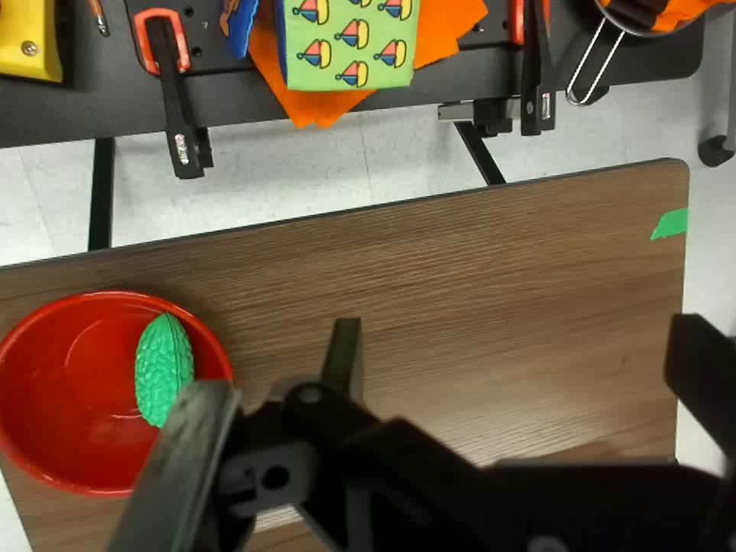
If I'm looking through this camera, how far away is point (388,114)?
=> About 1156 mm.
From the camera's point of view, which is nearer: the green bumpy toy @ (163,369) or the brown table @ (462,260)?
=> The green bumpy toy.
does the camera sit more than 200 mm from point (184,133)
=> Yes.
